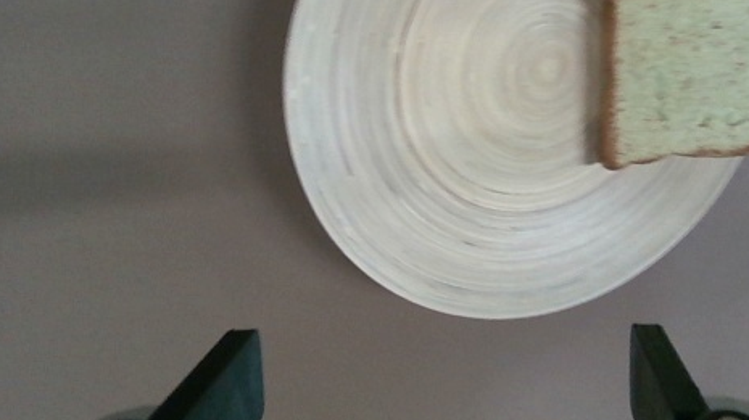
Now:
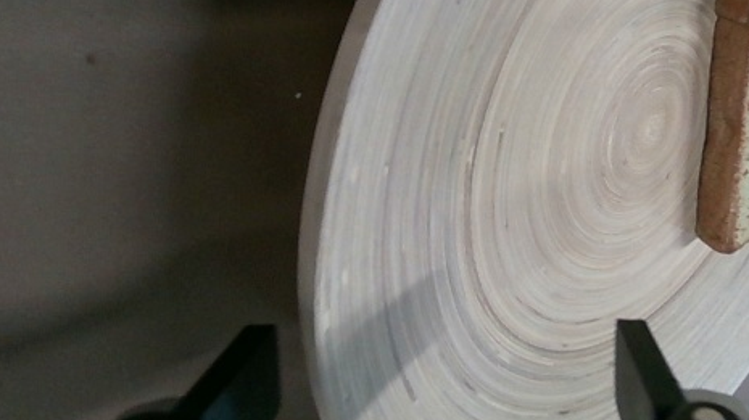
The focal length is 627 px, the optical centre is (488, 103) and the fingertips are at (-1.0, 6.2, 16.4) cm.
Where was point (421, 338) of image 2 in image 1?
[358, 142]
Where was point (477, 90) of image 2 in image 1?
[401, 12]
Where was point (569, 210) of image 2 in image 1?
[479, 107]
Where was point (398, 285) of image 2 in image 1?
[344, 105]
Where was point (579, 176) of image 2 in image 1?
[486, 86]
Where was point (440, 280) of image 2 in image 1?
[375, 117]
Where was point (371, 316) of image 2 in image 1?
[323, 110]
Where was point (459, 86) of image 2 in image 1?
[382, 3]
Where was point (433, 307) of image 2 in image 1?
[369, 130]
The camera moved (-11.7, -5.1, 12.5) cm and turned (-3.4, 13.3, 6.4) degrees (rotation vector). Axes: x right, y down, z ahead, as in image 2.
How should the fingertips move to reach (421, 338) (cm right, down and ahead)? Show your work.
Same point in image 1: (358, 142)
Lens distortion: small
Corrected for the turn = (358, 142) rotated by (3.4, -13.3, -6.4) degrees = (200, 130)
Shift in x = 200 - 421 = -221 px
Pixels from centre = 200 - 488 = -288 px
Depth = (focal length * move right - pixels from centre * move ahead) / shift = (627 * (-11.7) - (-288) * 12.5) / (-221) = (-7335.9 - (-3600)) / (-221) = -3735.9 / (-221) = 16.9 cm
Right of the camera = (x - centre x) * depth / focal length = (421 - 488) * 16.9 / 627 = -1.8 cm
Down from the camera = (y - centre y) * depth / focal length = (338 - 103) * 16.9 / 627 = 6.3 cm
Offset = (right, down, depth) - fingertips = (-1.8, 6.3, 16.9) - (-1.0, 6.2, 16.4) = (-0.8, 0.1, 0.5) cm
Between the fingers? yes
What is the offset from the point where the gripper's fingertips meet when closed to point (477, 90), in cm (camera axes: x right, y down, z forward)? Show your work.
Same point in image 1: (401, 12)
Lens distortion: small
Corrected for the turn = (401, 12) rotated by (3.4, -13.3, -6.4) degrees = (230, -14)
Shift in x = 230 - 477 = -247 px
Pixels from centre = 230 - 488 = -258 px
Depth = (focal length * move right - pixels from centre * move ahead) / shift = (627 * (-11.7) - (-258) * 12.5) / (-247) = (-7335.9 - (-3225)) / (-247) = -4110.9 / (-247) = 16.6 cm
Right of the camera = (x - centre x) * depth / focal length = (477 - 488) * 16.6 / 627 = -0.3 cm
Down from the camera = (y - centre y) * depth / focal length = (90 - 103) * 16.6 / 627 = -0.3 cm
Offset = (right, down, depth) - fingertips = (-0.3, -0.3, 16.6) - (-1.0, 6.2, 16.4) = (0.7, -6.5, 0.2) cm
Between the fingers? no
